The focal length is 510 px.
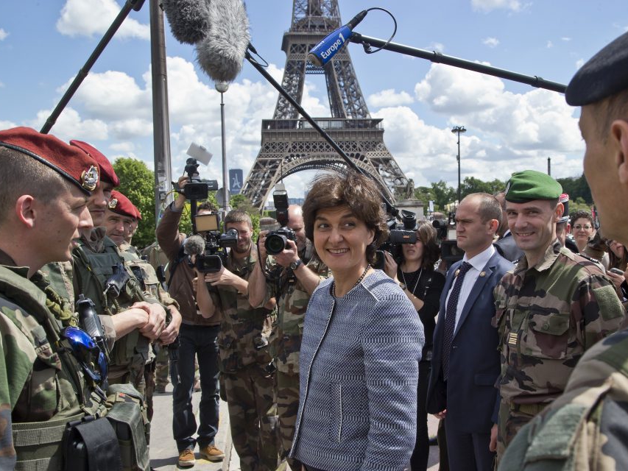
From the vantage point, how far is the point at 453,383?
345 cm

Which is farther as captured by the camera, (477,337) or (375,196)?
(477,337)

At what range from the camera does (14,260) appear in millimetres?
1794

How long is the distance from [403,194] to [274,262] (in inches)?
1415

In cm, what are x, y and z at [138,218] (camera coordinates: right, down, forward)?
(-169, -16, 484)

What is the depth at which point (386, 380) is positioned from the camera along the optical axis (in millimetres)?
1999

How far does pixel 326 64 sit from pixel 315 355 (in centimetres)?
361

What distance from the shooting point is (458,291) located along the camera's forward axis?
379cm

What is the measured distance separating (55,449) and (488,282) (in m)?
2.89

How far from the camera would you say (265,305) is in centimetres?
458

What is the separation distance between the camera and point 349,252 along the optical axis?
245 centimetres

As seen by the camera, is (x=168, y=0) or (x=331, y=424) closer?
(x=331, y=424)

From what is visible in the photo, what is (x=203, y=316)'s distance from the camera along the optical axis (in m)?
4.94

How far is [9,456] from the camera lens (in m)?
1.44

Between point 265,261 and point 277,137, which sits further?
point 277,137

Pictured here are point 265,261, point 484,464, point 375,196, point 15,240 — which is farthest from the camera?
point 265,261

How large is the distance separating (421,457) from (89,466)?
3362mm

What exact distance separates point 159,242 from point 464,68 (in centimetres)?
355

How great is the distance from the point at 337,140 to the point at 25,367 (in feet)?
141

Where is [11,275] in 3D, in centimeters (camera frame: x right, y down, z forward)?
(-98, 13, 164)

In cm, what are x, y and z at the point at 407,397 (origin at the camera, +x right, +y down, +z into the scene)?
(37, 64, 201)

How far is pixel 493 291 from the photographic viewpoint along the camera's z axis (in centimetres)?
350

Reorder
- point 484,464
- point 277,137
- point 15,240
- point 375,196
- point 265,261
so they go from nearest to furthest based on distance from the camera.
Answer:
1. point 15,240
2. point 375,196
3. point 484,464
4. point 265,261
5. point 277,137
